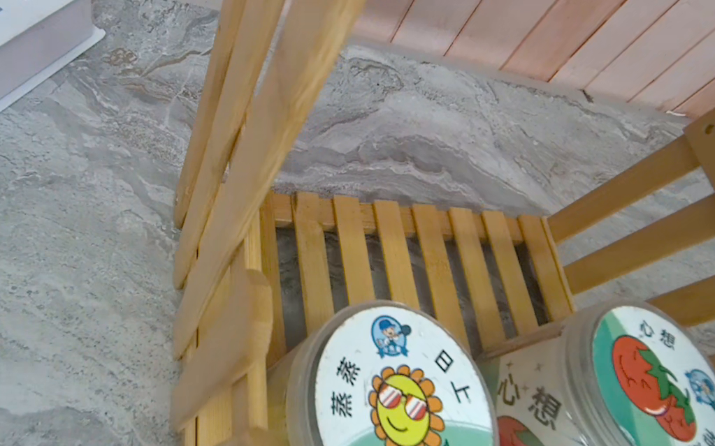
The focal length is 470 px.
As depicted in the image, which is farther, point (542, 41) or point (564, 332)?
point (542, 41)

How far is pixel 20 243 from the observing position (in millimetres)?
231

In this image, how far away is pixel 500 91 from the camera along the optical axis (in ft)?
1.609

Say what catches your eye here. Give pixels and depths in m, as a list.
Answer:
- sunflower-lid jar (403, 421): 0.173 m

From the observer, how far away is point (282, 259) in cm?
28.8

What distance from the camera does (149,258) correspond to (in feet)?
0.857

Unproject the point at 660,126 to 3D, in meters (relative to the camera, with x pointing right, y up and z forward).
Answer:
(0.316, 0.097, 0.590)

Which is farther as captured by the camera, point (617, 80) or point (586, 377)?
point (617, 80)

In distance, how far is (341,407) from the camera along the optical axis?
0.536ft

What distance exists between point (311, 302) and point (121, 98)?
0.606 feet

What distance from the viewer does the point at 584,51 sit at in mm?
546

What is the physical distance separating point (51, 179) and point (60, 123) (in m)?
0.040

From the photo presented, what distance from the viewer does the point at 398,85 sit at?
1.408ft

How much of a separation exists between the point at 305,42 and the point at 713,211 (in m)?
0.284

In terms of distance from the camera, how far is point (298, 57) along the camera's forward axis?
9.6 centimetres

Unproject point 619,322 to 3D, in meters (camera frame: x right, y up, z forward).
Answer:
(0.116, -0.044, 0.246)

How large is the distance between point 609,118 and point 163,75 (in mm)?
455

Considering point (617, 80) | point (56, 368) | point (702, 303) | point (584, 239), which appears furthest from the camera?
point (617, 80)
